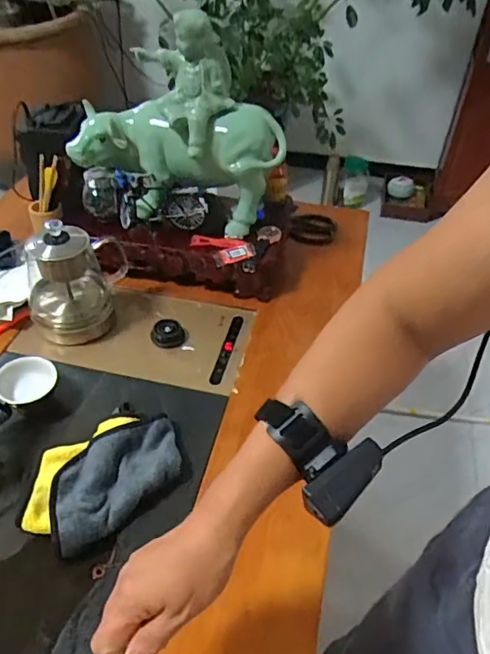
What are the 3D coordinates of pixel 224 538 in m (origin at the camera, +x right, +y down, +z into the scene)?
(-0.015, 0.154, 0.370)

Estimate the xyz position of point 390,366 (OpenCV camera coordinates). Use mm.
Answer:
(111, 31, 411)

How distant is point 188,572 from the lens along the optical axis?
35.8 cm

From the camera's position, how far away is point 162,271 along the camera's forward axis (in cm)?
93.6

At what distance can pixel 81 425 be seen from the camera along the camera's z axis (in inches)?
27.67

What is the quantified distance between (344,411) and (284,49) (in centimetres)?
225.7

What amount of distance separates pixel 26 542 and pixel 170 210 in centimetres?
56.2

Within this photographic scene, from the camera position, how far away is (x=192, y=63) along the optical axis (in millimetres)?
807

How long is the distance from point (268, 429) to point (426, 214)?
256.7 centimetres

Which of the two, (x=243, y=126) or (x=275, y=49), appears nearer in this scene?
(x=243, y=126)

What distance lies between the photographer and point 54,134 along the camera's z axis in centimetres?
92.8

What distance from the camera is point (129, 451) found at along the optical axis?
63.9cm

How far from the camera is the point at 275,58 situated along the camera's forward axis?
2.344m

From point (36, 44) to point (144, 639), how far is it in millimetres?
2400

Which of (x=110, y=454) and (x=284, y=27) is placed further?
(x=284, y=27)

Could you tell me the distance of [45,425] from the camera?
2.288 feet

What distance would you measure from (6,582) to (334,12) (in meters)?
2.304

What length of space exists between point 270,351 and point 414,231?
2.027m

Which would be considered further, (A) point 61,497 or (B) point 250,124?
(B) point 250,124

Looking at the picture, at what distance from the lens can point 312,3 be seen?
7.189ft

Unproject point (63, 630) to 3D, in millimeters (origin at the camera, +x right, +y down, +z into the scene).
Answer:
(-185, 310, 504)

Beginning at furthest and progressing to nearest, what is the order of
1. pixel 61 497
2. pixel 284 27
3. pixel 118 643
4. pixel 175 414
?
pixel 284 27 > pixel 175 414 > pixel 61 497 > pixel 118 643

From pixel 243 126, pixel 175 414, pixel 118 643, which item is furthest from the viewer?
pixel 243 126
